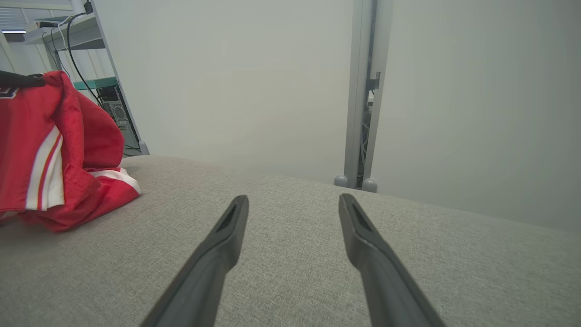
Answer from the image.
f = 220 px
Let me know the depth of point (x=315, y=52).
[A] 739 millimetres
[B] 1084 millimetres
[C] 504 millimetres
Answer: [C] 504 millimetres
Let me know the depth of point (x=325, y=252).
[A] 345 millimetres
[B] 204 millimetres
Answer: [B] 204 millimetres
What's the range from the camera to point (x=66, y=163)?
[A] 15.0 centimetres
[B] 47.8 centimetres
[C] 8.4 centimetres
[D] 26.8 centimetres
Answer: [D] 26.8 centimetres
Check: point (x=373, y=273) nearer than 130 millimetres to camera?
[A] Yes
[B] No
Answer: [A] Yes
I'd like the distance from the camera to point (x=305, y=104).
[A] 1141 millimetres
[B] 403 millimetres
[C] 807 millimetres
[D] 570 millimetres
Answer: [D] 570 millimetres
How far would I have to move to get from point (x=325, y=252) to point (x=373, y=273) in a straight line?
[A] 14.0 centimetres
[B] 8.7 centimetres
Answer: [A] 14.0 centimetres
